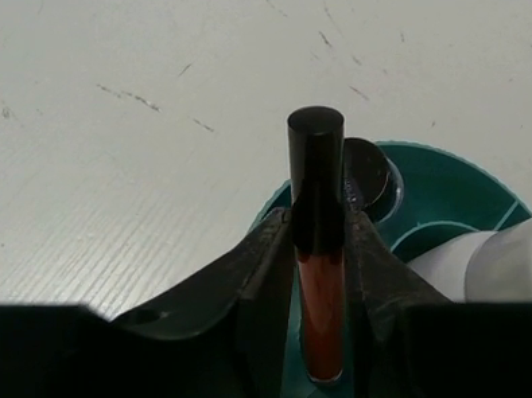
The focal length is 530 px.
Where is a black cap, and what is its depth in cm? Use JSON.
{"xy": [315, 129], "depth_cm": 12.2}
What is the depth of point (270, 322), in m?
0.094
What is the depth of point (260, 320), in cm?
8.4
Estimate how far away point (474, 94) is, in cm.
38.2
